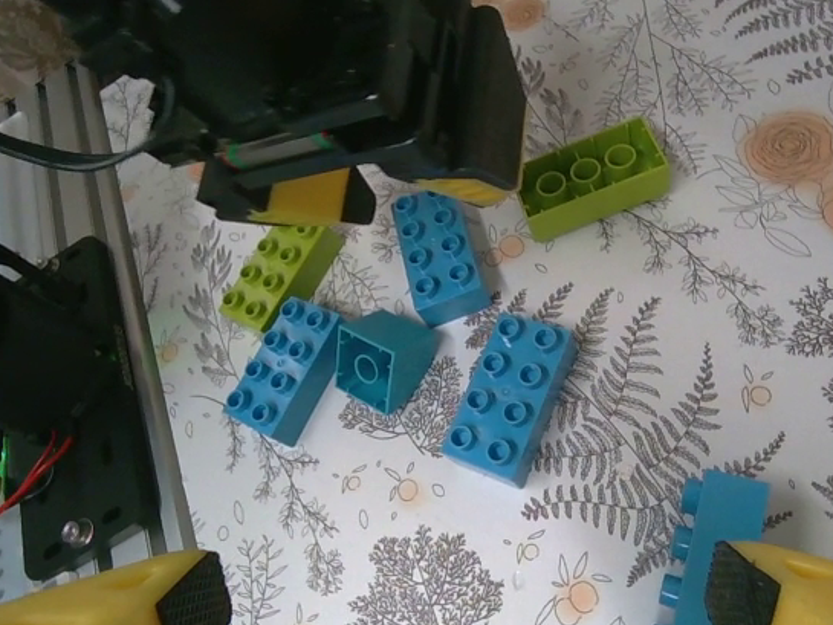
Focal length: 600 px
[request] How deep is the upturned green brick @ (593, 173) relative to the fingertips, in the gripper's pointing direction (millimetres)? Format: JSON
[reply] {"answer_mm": 207}
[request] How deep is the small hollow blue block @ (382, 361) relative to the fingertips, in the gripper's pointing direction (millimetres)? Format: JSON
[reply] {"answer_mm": 162}
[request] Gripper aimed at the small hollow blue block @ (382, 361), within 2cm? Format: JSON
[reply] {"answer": false}
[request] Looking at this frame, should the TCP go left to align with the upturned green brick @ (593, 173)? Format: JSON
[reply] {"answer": false}
